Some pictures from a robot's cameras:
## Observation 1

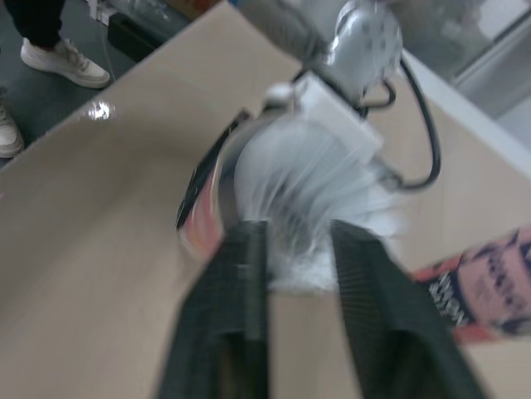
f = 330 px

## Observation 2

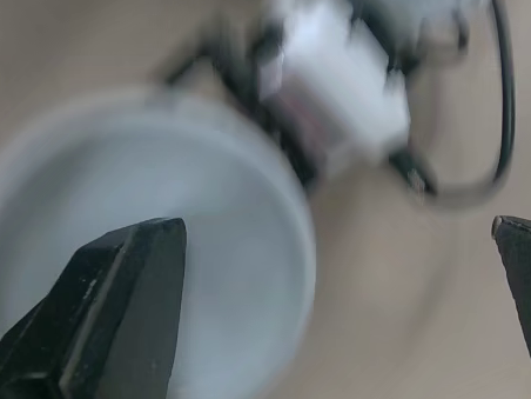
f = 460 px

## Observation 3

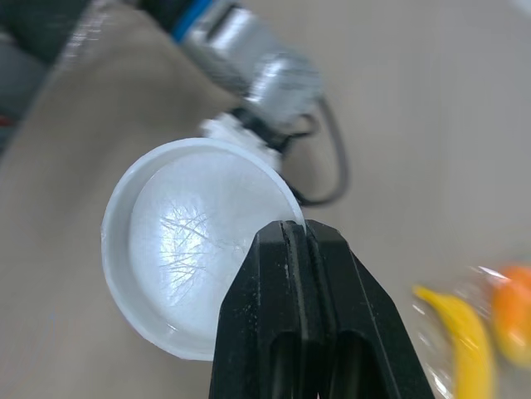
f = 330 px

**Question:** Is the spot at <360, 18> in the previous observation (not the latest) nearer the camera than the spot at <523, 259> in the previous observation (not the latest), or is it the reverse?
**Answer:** The spot at <523, 259> in the previous observation (not the latest)

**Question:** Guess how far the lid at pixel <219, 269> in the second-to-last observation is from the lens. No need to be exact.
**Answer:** Around 10 cm

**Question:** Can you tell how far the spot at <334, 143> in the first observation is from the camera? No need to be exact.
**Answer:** Around 14 cm

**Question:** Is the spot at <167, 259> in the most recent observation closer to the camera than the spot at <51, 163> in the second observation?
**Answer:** No

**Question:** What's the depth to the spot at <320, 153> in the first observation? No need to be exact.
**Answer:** Around 13 cm

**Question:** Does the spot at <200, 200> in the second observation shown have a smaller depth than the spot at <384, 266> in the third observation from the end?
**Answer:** No

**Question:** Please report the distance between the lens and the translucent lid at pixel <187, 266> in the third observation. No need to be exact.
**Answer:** Around 11 cm

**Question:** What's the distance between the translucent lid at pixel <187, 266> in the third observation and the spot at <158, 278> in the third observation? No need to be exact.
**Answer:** Around 1 cm

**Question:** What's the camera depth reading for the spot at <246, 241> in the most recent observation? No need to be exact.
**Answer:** Around 11 cm

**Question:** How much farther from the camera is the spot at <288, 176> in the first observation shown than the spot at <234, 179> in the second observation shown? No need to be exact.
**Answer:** 3 cm

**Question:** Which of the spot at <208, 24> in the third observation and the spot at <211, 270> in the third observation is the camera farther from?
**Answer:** The spot at <208, 24> in the third observation

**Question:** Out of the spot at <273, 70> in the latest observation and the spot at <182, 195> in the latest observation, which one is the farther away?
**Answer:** The spot at <273, 70> in the latest observation

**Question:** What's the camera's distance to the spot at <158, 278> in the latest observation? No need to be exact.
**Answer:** Around 11 cm

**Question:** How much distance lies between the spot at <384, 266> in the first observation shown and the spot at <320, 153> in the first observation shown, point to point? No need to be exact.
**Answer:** Around 7 cm

